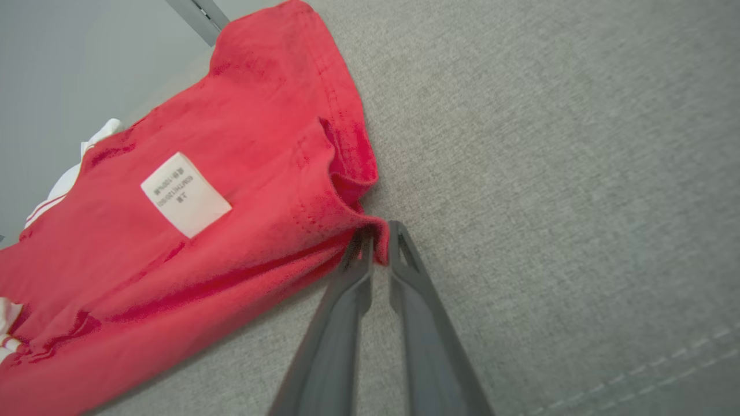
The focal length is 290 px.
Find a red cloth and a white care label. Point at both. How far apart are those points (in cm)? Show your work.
Red cloth: pixel (258, 103), depth ~ 17.5 cm
White care label: pixel (178, 189), depth ~ 12.2 cm
Offset in the image plane ~ 5.8 cm
Depth offset = 17.5 - 12.2 = 5.3 cm
Straight-line distance = sqrt(offset in the image plane**2 + depth offset**2) = sqrt(5.8**2 + 5.3**2) = 7.9 cm
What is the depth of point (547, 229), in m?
0.092
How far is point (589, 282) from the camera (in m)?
0.083
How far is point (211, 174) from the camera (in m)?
0.155
